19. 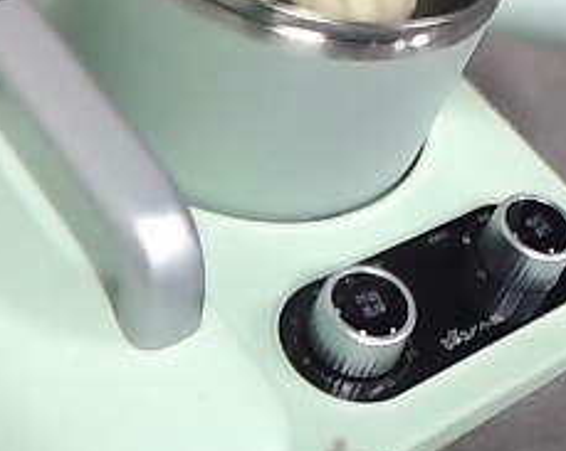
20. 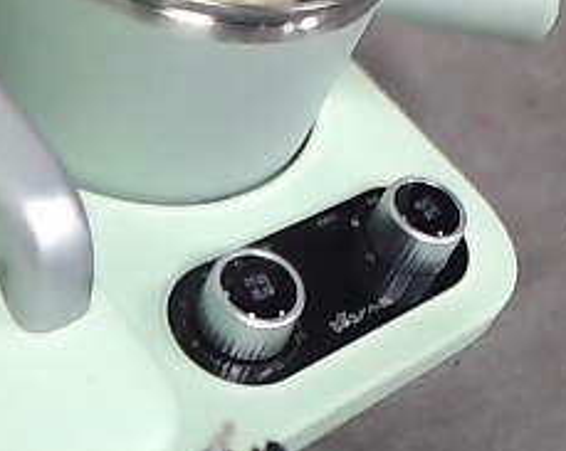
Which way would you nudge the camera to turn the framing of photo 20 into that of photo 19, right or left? Left
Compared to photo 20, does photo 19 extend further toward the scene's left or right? Left
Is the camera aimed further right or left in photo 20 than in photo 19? Right
